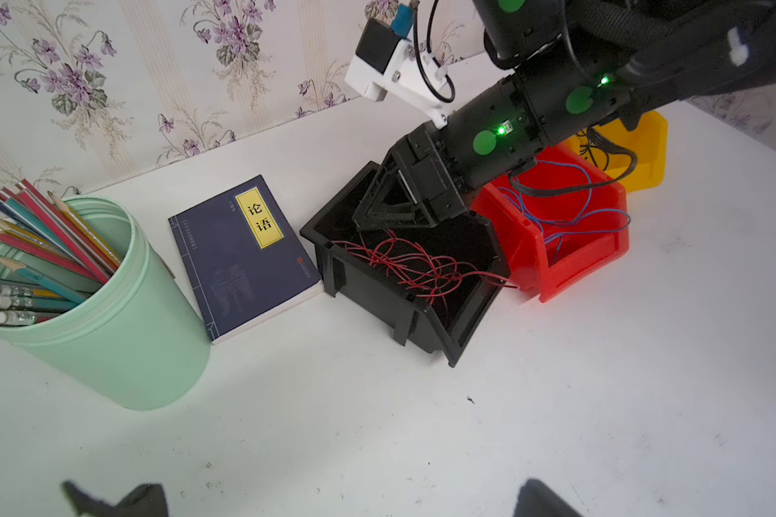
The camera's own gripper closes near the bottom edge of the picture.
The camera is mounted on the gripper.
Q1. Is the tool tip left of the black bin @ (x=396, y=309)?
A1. Yes.

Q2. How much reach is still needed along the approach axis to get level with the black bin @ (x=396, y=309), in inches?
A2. 8.8 inches.

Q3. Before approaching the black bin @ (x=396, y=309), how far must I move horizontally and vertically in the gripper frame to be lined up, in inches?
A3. Right: 2.0 inches / down: 2.9 inches.

